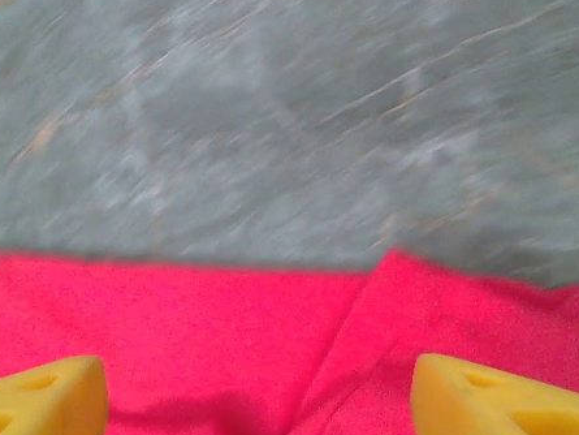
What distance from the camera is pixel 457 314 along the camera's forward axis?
0.173 metres

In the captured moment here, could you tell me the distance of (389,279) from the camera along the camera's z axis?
182 mm

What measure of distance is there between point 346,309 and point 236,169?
0.076 meters

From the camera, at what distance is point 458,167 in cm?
18.8

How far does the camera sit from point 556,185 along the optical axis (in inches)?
6.95

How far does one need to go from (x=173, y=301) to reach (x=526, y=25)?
17.6 centimetres

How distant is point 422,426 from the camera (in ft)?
0.307

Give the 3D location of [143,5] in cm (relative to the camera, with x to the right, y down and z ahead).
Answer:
(-7.4, -10.8, 24.9)

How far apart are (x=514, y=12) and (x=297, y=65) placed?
0.277ft

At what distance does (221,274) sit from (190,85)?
3.53 inches

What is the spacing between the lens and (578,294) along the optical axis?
0.166 m

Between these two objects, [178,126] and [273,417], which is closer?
[273,417]

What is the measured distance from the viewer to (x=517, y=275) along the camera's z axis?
7.04 inches

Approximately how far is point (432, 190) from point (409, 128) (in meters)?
0.026

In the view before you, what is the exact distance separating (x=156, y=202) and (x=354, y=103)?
0.102m

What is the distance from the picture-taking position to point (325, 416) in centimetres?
18.4

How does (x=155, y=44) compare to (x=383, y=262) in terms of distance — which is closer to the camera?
(x=383, y=262)

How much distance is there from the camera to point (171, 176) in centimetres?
23.4

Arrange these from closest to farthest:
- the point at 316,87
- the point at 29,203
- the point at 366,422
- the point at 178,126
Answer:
the point at 366,422 < the point at 316,87 < the point at 178,126 < the point at 29,203

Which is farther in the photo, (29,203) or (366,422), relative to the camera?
(29,203)

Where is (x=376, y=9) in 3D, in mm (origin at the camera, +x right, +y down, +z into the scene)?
(35, -84, 204)

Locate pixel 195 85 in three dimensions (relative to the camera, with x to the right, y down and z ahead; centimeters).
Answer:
(-4.4, -6.2, 23.3)

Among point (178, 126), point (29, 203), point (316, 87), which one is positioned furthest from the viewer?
point (29, 203)
